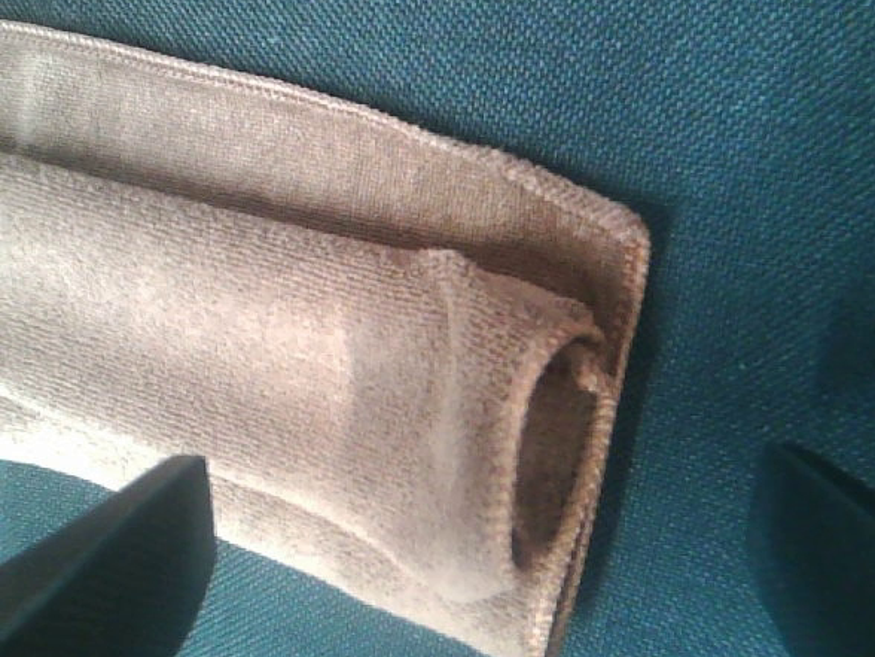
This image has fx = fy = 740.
**How far are you from the towel at 299,350? Measure from the fingertips. Measure in cm.**
4.7 centimeters

